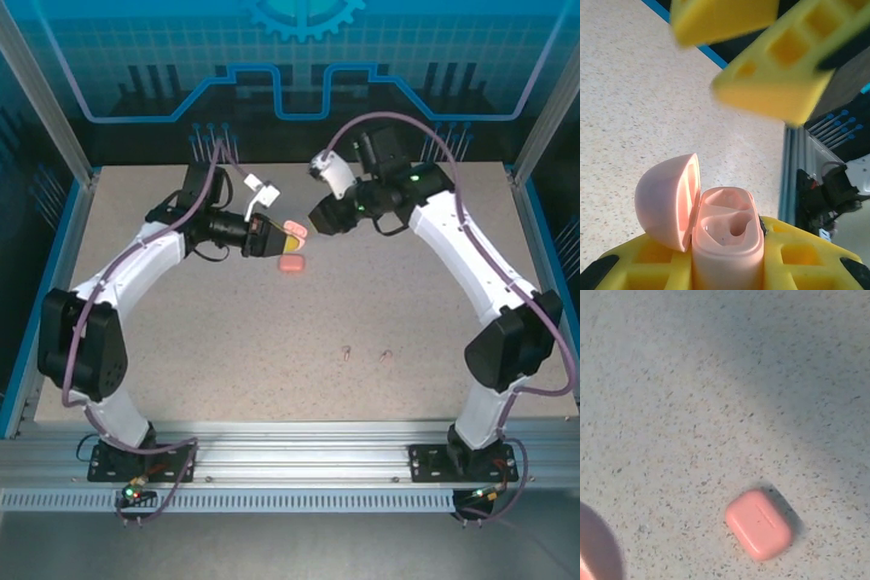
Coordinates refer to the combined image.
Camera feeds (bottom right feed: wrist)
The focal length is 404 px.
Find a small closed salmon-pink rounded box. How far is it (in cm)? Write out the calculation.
Position in the image: (759, 523)
Edges: (737, 498), (779, 553)
Span in pixels = √((779 − 737)² + (553 − 498)²) = 69 px
Physical span ≈ 5.8 cm
Depth = focal length × physical span / span in pixels = 404 × 5.8 / 69 = 34.0 cm
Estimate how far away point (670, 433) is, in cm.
40.4
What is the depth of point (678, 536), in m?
0.370
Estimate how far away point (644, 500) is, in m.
0.385
